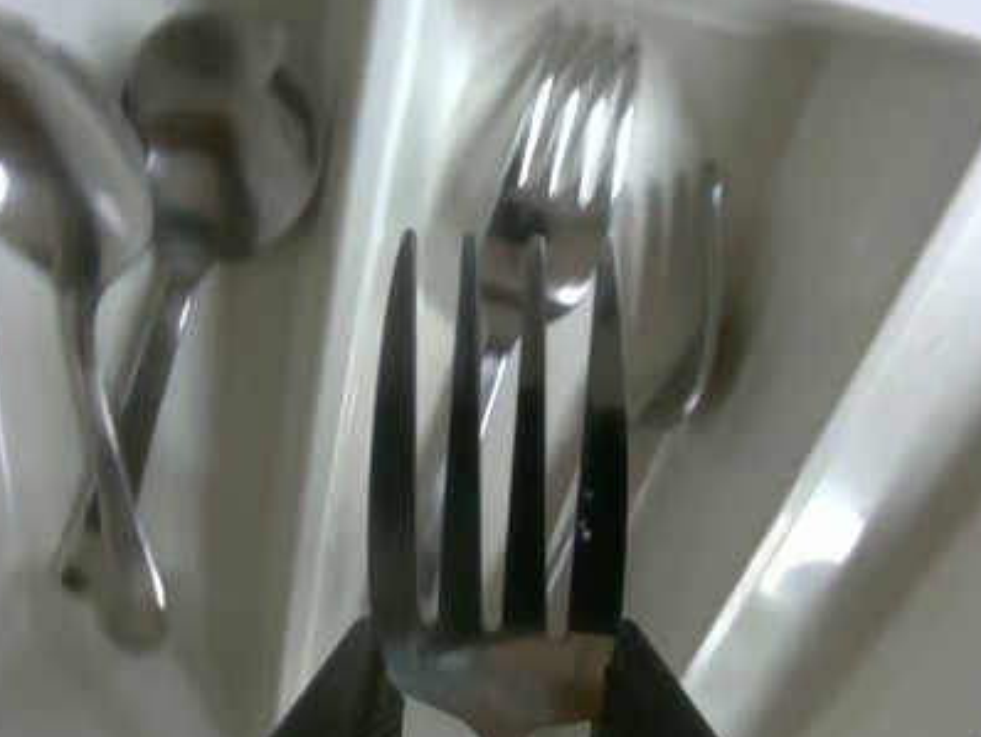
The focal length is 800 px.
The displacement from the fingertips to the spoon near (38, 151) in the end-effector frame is 3 inches left, 2 inches up and 3 inches forward.
